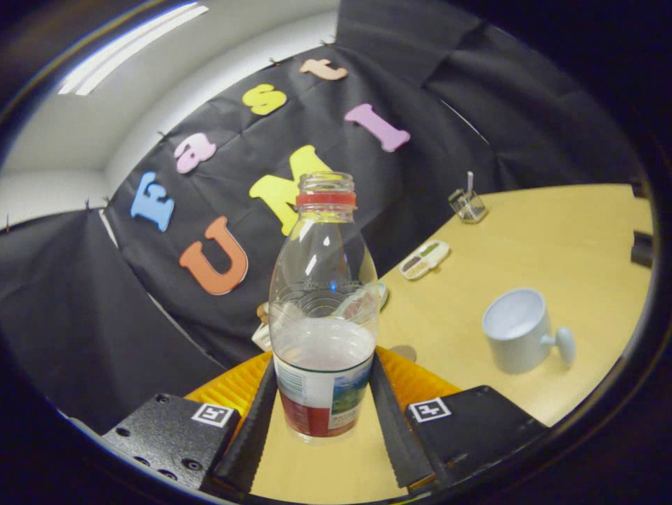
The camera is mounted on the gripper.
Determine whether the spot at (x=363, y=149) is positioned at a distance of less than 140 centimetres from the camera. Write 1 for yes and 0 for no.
1

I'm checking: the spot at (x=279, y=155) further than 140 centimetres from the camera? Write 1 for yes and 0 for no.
0

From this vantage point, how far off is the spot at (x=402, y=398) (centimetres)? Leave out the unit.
7.8

